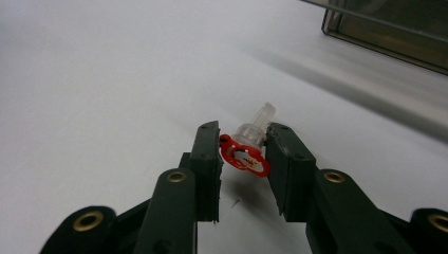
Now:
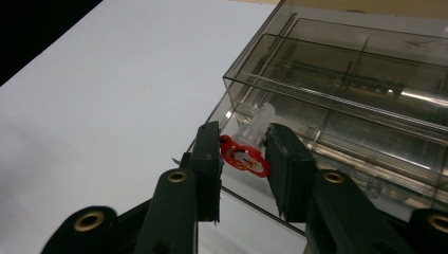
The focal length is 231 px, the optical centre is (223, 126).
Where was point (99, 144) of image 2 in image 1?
[92, 28]
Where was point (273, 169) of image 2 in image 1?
on the gripper
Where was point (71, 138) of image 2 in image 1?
[51, 19]
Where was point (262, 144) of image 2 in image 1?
on the gripper
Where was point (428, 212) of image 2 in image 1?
on the gripper
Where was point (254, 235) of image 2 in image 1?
[345, 162]
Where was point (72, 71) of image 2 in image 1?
out of view
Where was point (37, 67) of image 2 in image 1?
out of view
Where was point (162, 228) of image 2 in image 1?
on the gripper
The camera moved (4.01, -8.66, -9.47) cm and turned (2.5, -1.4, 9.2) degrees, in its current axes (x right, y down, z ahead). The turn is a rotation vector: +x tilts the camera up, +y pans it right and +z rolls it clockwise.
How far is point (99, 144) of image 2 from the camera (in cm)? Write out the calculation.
Match in image 1: (92, 28)
Lens distortion: small
With the camera's turn undone = (92, 28) rotated by (-2.5, 1.4, -9.2) degrees = (89, 62)
Shift in y = 62 - 144 = -82 px
Pixels from centre = 62 - 126 = -64 px
Depth = (focal length · move down - pixels from centre · move ahead) / shift = (231 · (-8.66) - (-64) · (-9.47)) / (-82) = (-2000.46 - 606.08) / (-82) = -2606.54 / (-82) = 31.8 cm
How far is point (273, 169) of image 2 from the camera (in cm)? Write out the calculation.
Match in image 1: it moves with the camera, so can't triangulate
Estimated depth ≈ 8.7 cm
